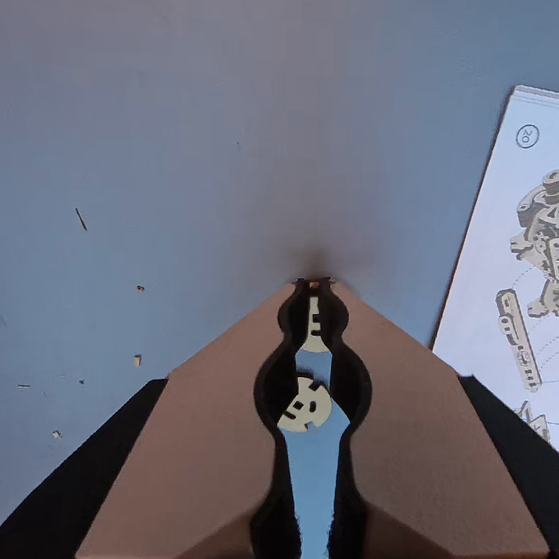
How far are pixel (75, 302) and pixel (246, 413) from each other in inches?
4.2
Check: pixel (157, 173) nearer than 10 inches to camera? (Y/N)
Y
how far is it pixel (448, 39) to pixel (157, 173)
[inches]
3.6
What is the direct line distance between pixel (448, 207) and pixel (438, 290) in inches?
1.1
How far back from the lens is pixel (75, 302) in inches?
6.7
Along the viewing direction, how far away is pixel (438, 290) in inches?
6.3
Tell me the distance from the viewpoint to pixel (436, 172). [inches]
5.8
